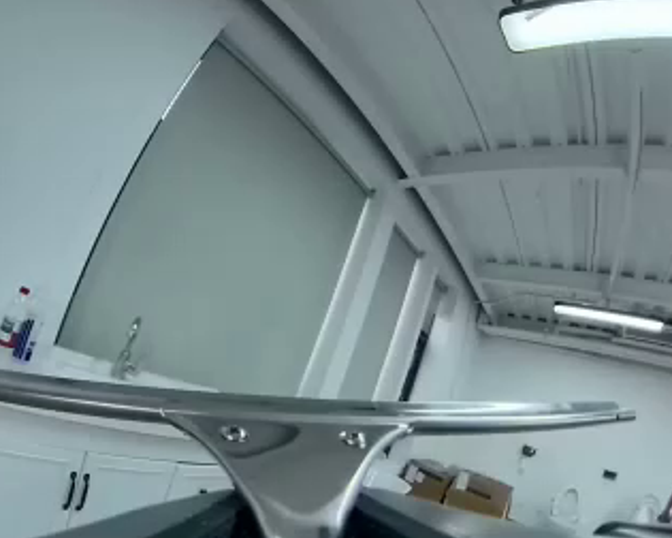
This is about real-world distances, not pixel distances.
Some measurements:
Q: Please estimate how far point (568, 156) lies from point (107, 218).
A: My estimate is 2.66 metres.
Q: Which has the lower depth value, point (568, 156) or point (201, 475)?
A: Point (201, 475) is the nearer one.
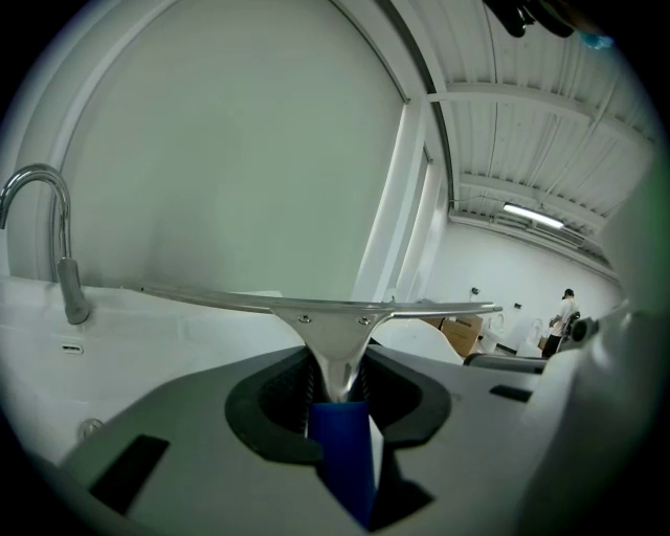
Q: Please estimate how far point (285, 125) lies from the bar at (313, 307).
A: My estimate is 0.73 metres.
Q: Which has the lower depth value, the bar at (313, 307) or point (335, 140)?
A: The bar at (313, 307) is the nearer one.
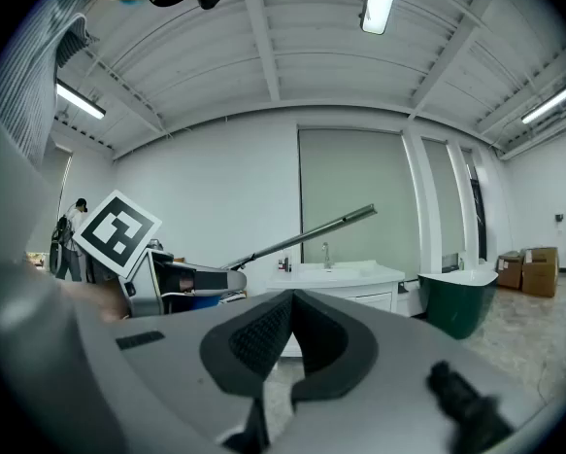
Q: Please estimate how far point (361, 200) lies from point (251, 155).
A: My estimate is 1.46 metres.
